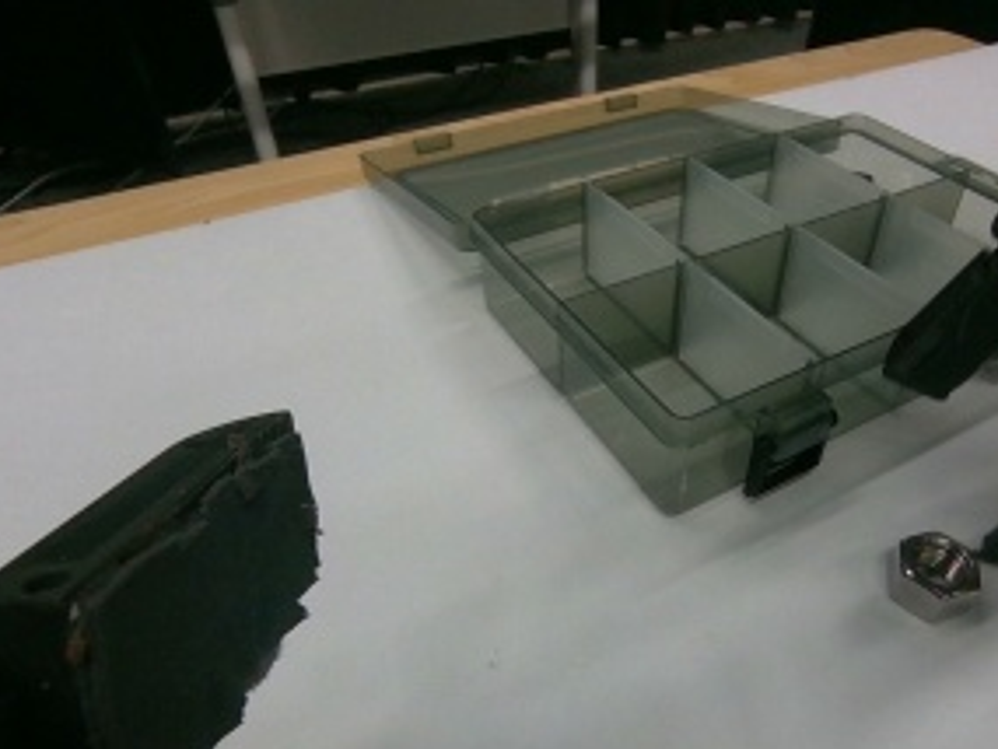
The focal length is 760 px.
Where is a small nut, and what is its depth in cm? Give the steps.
Location: (933, 568)
Opposite edges: (934, 533), (934, 621)
Span in the image = 621 - 533 = 88 px
Physical span: about 2.3 cm
Distance = focal length * physical span / span in the image = 760 * 2.3 / 88 = 19.9 cm
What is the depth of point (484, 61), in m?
2.093
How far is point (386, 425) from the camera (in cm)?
25.4
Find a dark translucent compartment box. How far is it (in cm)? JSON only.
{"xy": [712, 274], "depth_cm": 24.6}
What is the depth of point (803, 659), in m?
0.193
